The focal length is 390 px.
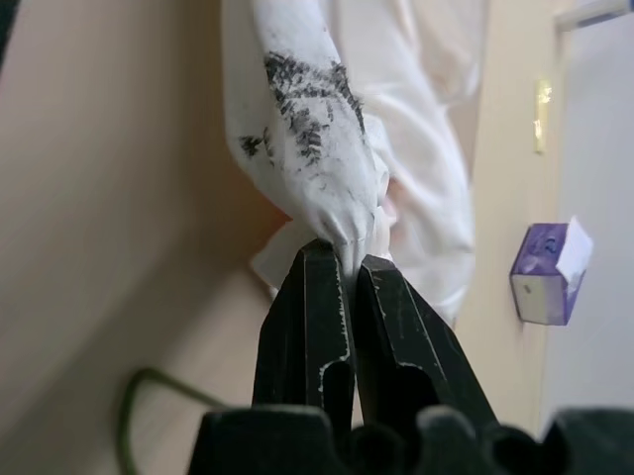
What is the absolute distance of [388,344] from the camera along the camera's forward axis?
63 mm

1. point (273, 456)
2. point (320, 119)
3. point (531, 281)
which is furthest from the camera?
point (531, 281)

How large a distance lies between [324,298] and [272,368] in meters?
0.01

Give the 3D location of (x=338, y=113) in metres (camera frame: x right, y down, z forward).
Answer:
(0.005, -0.026, 0.083)

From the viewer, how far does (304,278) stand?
0.237 feet

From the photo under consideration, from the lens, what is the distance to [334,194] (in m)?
0.08

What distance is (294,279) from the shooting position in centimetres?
7.3

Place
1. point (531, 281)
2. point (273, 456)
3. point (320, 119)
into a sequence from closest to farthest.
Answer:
1. point (273, 456)
2. point (320, 119)
3. point (531, 281)

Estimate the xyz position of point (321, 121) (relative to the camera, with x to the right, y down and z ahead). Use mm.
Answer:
(1, -24, 81)

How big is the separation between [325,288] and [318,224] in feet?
0.05

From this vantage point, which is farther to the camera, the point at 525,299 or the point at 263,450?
the point at 525,299

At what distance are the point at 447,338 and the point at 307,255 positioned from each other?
0.097 feet

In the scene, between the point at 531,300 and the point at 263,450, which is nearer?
the point at 263,450

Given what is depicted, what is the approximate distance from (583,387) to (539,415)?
8.0 centimetres

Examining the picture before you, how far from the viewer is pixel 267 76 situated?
0.08 meters

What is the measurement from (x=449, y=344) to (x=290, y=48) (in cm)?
6.7

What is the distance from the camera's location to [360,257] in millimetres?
81

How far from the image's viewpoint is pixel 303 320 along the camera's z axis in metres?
0.07

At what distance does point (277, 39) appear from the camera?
8.3cm

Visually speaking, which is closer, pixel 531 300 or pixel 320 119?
pixel 320 119

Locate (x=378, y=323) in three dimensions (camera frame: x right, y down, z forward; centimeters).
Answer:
(1.1, 1.5, 6.7)

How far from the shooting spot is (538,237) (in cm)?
53.2
